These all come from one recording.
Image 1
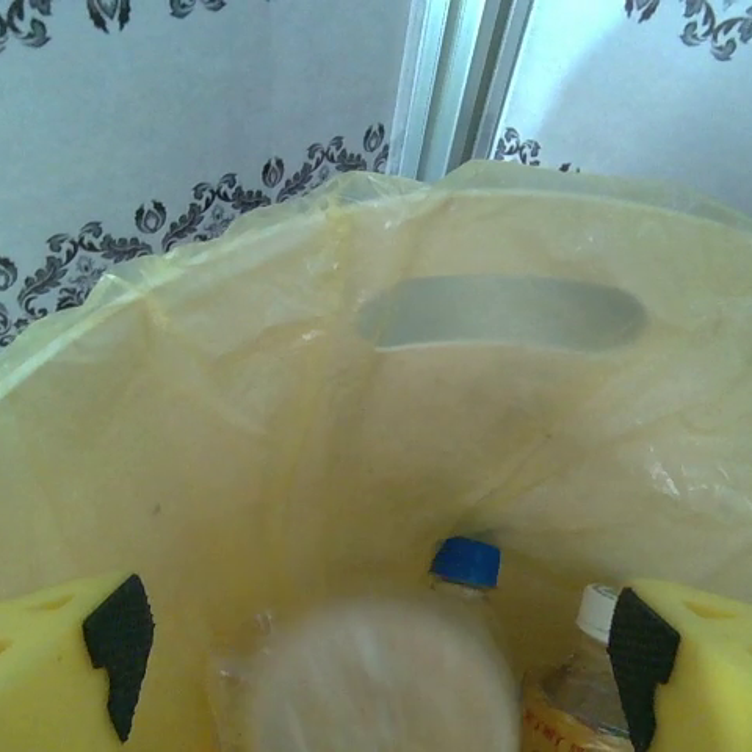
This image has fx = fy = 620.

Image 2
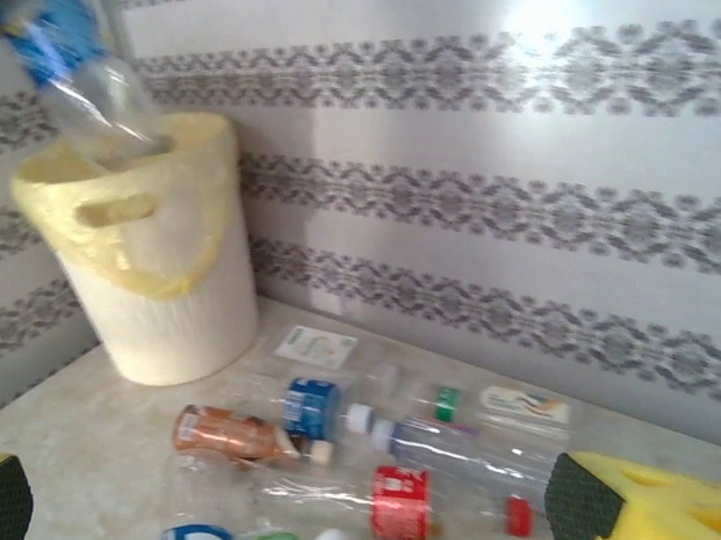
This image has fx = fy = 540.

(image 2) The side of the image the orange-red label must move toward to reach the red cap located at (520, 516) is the right.
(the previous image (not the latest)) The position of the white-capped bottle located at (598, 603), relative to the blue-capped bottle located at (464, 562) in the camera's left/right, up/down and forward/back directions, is 5.3 centimetres to the right, 1.2 centimetres down and 2.1 centimetres back.
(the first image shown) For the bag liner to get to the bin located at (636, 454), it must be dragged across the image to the right.
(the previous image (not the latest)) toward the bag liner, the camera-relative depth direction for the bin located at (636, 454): closer
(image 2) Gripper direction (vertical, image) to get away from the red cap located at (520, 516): up.
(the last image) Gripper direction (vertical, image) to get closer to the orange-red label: down.
